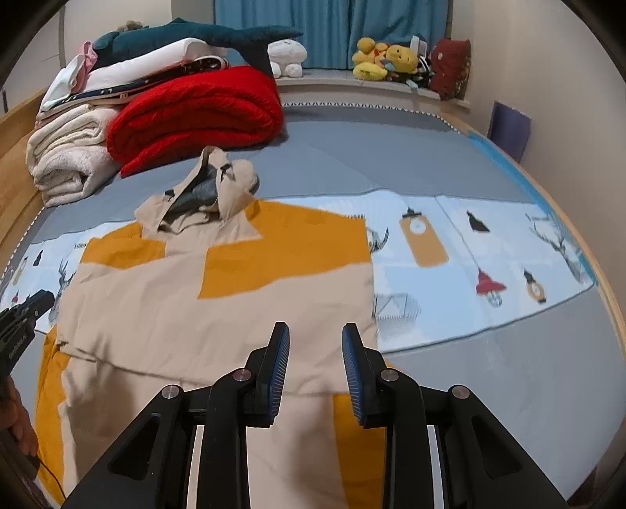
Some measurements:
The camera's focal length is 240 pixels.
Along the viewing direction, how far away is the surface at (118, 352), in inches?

9.4 inches

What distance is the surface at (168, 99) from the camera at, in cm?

42.5 centimetres

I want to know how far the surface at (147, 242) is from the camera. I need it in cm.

33.8 centimetres

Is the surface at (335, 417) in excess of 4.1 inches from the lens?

yes

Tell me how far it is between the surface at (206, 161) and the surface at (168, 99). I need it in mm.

220 millimetres

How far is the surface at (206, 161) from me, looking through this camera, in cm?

51.6 centimetres

